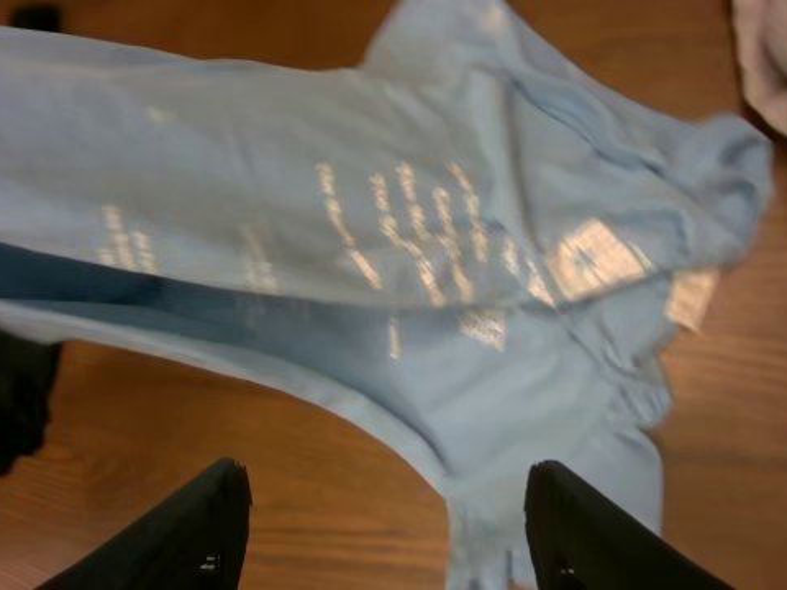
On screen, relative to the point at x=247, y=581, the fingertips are higher.
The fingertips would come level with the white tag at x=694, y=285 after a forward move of 24.9 cm.
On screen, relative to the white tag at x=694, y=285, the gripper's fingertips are lower.
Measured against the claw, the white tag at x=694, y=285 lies right.
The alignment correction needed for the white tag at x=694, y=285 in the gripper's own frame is 20.2 cm to the right and 6.9 cm down.
